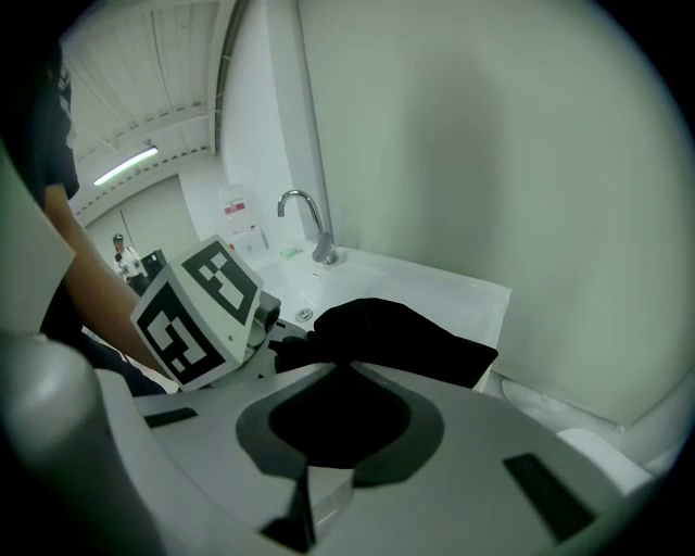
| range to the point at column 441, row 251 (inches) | 17.9 |
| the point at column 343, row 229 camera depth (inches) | 29.6 |
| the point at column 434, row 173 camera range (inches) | 14.3 |
